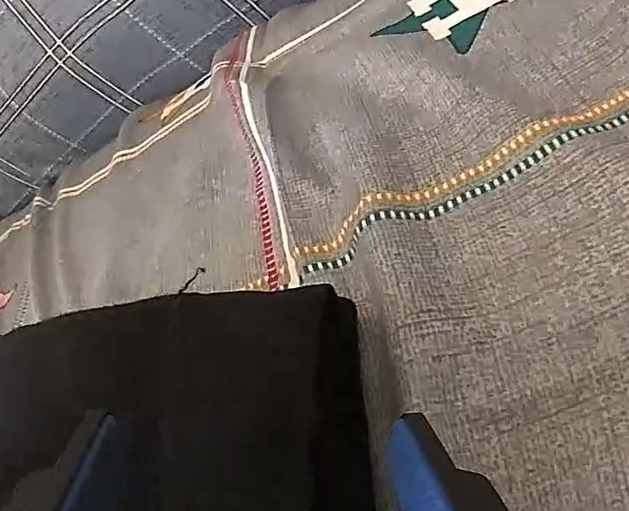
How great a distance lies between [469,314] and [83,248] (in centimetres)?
27.9

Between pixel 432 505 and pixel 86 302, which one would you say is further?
pixel 86 302

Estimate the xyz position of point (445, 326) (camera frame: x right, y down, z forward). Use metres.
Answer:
(0.046, 0.024, 0.182)

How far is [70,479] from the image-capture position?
3.21 inches

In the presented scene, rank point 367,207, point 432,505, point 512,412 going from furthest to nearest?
point 367,207, point 512,412, point 432,505

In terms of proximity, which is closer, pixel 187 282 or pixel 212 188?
pixel 187 282

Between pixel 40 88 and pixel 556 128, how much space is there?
482 mm

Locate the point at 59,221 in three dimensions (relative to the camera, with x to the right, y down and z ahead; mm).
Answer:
(-211, -30, 414)

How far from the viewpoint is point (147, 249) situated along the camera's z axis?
0.31m

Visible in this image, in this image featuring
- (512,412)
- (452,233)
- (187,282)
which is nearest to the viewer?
(512,412)

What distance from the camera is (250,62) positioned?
0.37 meters

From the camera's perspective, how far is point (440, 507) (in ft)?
0.28

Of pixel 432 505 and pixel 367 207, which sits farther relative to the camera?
pixel 367 207

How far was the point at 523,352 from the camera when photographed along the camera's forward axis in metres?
0.16

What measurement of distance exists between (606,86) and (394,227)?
11.1 cm

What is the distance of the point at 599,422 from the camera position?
0.463 ft

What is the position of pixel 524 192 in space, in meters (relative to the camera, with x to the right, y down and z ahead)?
(0.079, -0.024, 0.193)

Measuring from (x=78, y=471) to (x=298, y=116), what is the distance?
241 mm

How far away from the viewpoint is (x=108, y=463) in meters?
0.10

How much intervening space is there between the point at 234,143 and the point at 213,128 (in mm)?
36

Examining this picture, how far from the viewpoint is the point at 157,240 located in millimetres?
306

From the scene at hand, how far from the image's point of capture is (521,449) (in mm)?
149

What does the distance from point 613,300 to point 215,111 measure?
27.8 centimetres
